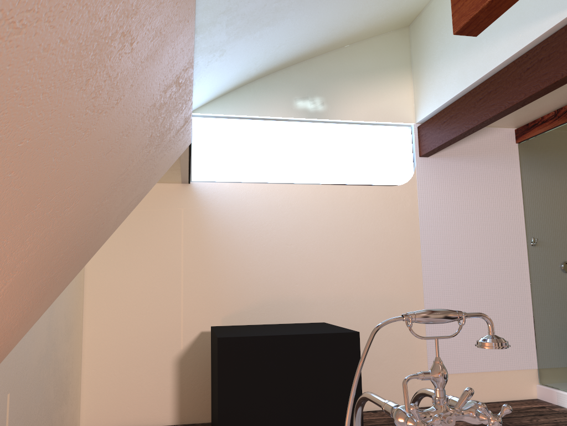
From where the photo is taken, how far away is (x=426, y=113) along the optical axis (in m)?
4.35

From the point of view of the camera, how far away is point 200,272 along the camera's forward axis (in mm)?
3986

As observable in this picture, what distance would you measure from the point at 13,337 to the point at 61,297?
6.20 ft

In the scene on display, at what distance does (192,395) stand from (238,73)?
8.51 feet

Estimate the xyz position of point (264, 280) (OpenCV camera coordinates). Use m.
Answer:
(-0.16, 0.40, 4.08)

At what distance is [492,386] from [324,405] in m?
2.18

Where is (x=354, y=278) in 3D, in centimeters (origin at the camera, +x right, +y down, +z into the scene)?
(61, 40, 423)

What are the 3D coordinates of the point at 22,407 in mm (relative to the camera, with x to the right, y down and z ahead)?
(-1284, 863, 2419)

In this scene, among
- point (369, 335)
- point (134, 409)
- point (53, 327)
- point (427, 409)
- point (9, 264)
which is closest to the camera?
point (9, 264)

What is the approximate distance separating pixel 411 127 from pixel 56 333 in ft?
11.2

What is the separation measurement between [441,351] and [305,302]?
130 cm

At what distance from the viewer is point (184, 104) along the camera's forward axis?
1.23 m

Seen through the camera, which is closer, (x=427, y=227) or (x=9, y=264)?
(x=9, y=264)

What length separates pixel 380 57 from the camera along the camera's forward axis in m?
4.61

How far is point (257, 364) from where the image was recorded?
9.52ft

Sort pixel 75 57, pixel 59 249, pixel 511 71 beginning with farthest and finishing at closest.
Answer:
pixel 511 71, pixel 59 249, pixel 75 57

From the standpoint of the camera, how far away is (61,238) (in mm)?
1103

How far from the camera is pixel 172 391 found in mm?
3863

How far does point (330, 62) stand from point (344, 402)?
2.99 metres

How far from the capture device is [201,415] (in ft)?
12.8

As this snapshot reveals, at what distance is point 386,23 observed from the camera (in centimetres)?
443

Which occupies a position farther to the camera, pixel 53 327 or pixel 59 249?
pixel 53 327

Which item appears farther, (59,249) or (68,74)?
(59,249)
